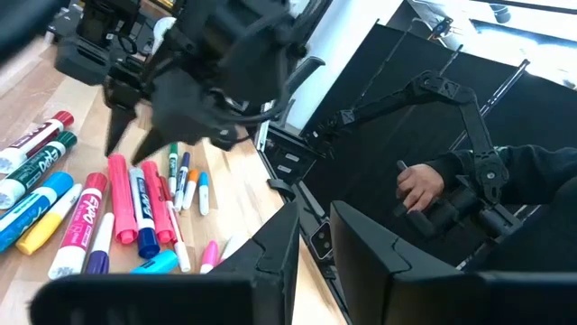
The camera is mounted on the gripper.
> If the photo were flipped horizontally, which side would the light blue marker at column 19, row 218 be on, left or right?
Right
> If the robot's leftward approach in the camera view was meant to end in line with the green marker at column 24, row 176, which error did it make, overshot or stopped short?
Stopped short
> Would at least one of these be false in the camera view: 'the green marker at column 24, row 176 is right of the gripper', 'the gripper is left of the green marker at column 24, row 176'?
Yes
